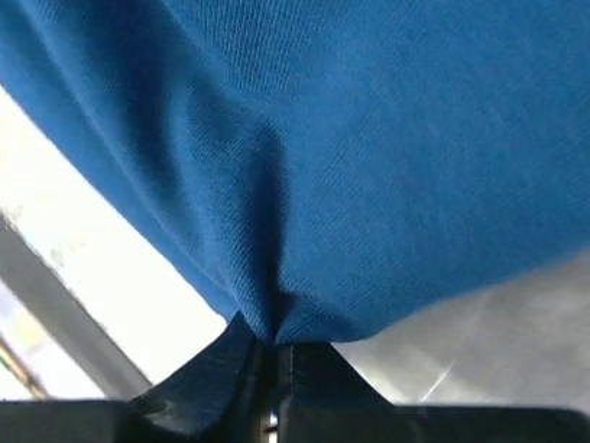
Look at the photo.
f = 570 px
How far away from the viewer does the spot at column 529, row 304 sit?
11.1 centimetres
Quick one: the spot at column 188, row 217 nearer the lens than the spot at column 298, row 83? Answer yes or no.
No
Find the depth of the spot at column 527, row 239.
9.7 centimetres
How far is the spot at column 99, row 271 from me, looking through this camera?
28.7 centimetres
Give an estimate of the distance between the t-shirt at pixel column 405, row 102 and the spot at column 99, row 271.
22.7 centimetres
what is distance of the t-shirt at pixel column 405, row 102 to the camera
9.9 centimetres
